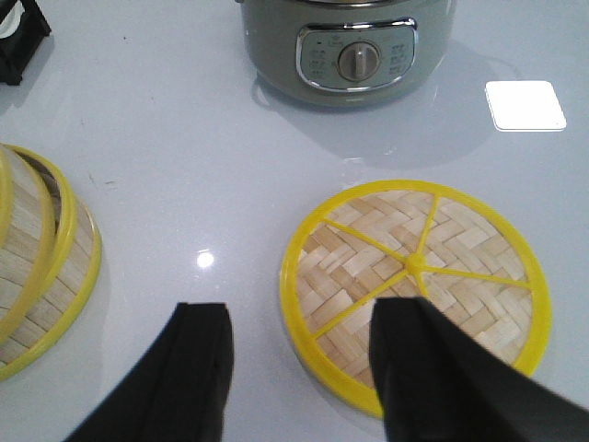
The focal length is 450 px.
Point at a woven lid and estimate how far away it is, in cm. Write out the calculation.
Pixel: (385, 238)
Endpoints: (287, 323), (532, 255)
Size in the image = √((532 − 287)² + (323 − 255)²) = 254 px
Physical size ≈ 21.7 cm
Depth = focal length × physical size / size in the image = 450 × 21.7 / 254 = 38.4 cm
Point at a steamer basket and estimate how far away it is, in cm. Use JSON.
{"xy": [72, 272], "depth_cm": 38.0}
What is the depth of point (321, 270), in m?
0.385
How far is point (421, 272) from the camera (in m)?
0.365
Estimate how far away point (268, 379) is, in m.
0.361
